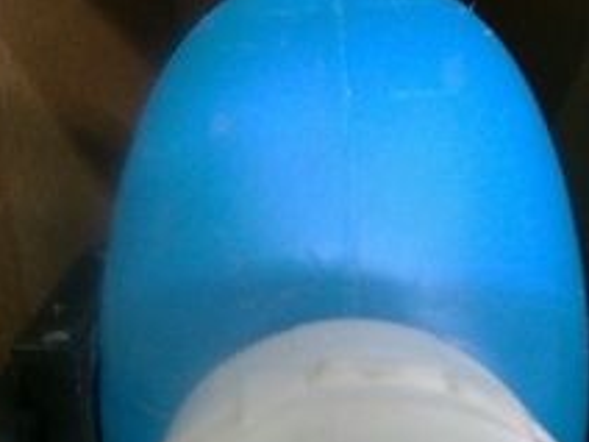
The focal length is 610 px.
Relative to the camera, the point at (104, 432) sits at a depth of 8 centimeters.
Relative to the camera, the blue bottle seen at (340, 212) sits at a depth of 7 centimeters.
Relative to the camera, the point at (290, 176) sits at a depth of 7 centimeters.
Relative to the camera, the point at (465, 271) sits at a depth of 7 centimeters.
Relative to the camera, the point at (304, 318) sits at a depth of 7 centimeters.
